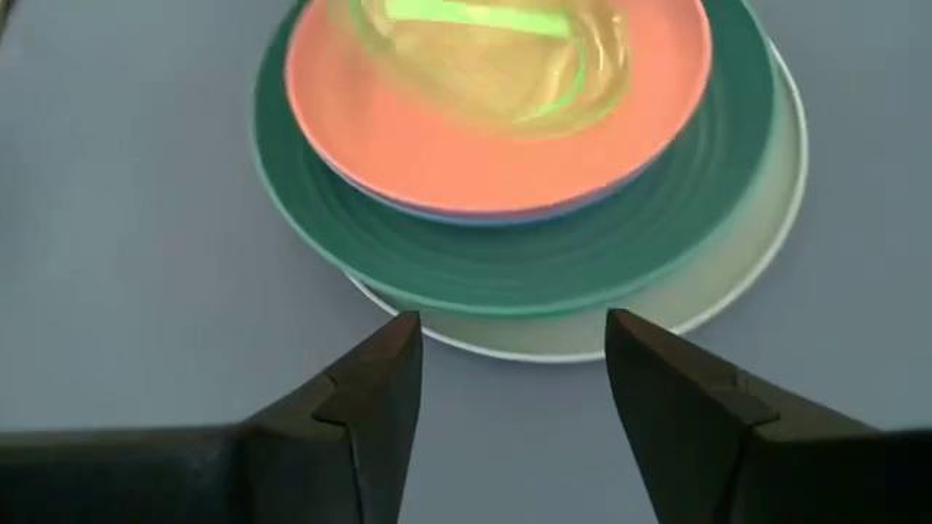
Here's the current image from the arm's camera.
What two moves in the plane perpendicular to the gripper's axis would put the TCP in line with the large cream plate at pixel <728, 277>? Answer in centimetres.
The alignment correction needed for the large cream plate at pixel <728, 277> in the tool frame is 10.8 cm to the right and 2.4 cm down.
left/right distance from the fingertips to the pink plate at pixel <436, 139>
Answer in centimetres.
From here, 2.4 cm to the left.
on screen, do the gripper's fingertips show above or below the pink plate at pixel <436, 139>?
In the photo, the gripper's fingertips are below the pink plate at pixel <436, 139>.
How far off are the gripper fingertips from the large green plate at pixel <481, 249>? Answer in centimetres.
approx 11.4 cm
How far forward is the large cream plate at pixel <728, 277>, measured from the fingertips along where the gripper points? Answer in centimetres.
Roughly 10.0 cm.
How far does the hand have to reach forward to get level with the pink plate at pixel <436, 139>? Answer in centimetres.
The pink plate at pixel <436, 139> is 12.3 cm ahead.
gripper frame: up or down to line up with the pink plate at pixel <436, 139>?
In the tool frame, the vertical direction toward the pink plate at pixel <436, 139> is up.
